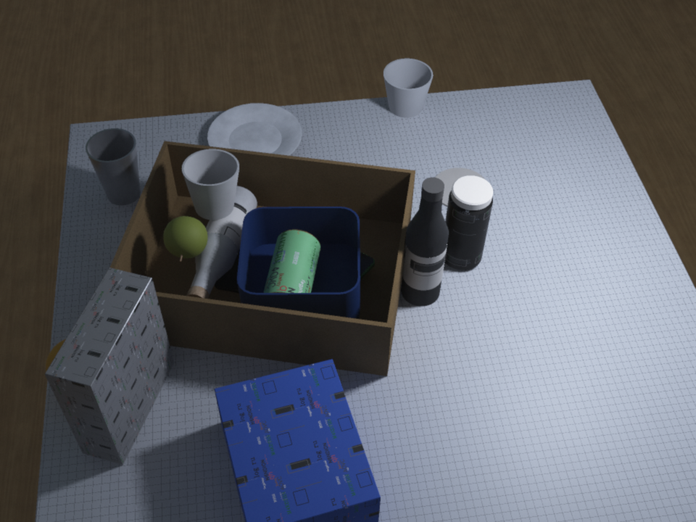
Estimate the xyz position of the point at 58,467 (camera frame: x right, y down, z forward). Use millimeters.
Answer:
(-382, 273, 1147)

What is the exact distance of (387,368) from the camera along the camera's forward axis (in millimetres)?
1228

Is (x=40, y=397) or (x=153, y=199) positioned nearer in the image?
(x=153, y=199)

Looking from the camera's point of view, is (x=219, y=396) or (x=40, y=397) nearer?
(x=219, y=396)

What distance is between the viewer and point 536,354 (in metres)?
1.269

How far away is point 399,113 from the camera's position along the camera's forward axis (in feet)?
5.225

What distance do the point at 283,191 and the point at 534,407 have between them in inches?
20.62

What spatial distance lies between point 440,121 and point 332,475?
77.3 cm

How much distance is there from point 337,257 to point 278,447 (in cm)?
36.1

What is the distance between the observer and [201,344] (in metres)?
1.255

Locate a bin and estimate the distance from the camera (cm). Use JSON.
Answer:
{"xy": [330, 264], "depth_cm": 132.9}

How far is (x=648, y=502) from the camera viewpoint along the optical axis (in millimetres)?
1125

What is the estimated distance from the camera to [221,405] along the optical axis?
3.637ft

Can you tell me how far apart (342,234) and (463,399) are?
0.313 m

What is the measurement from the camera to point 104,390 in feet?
3.400

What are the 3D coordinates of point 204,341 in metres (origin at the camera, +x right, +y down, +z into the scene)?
(-0.207, 0.116, 1.249)

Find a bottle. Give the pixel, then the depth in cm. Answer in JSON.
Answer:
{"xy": [221, 245], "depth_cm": 128.9}

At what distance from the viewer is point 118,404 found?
3.573 feet
